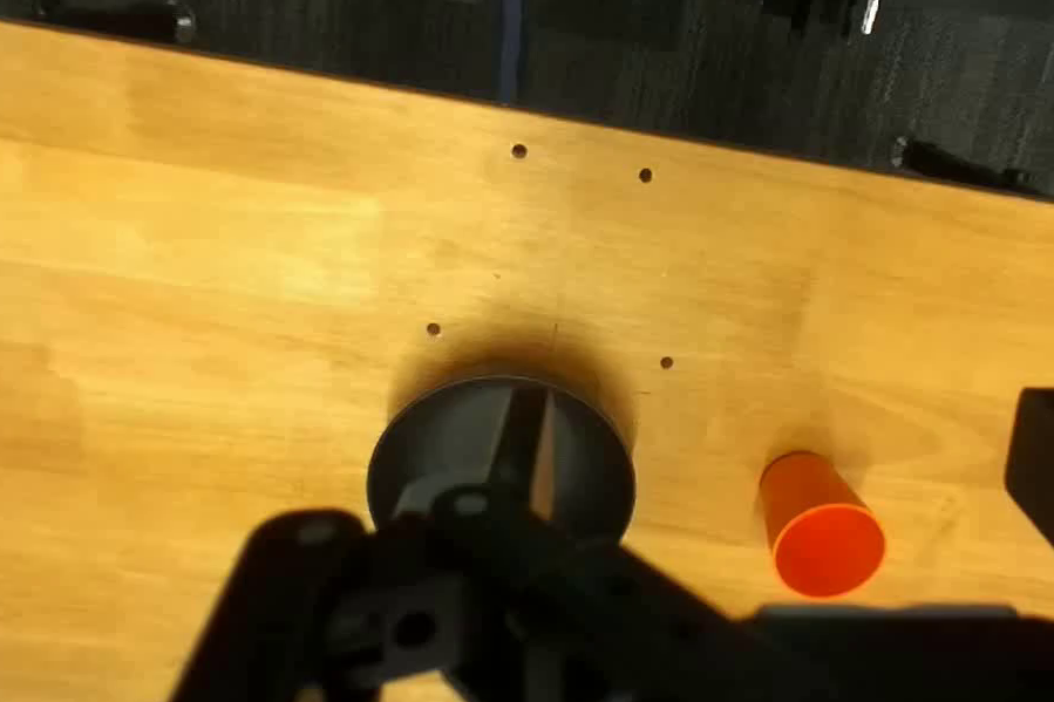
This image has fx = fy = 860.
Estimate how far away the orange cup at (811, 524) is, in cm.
58.5
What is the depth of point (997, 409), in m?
0.628
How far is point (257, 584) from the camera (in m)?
0.098
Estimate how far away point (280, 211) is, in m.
0.543
